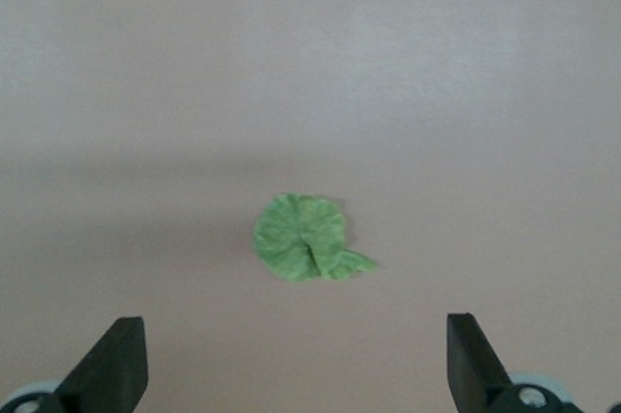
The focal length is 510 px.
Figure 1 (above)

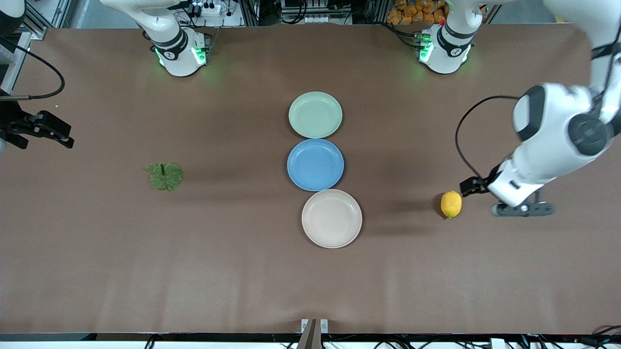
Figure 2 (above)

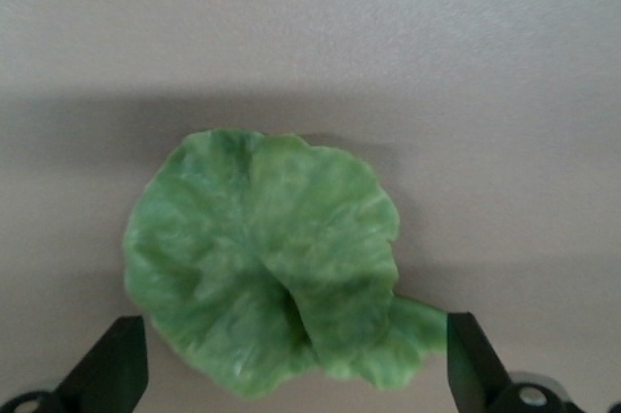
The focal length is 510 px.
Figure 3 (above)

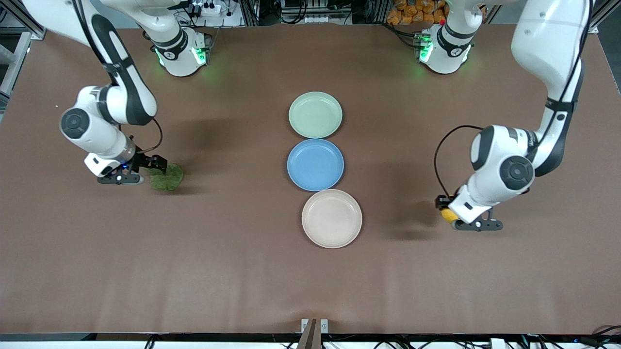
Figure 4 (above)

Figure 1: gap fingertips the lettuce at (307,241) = 17 inches
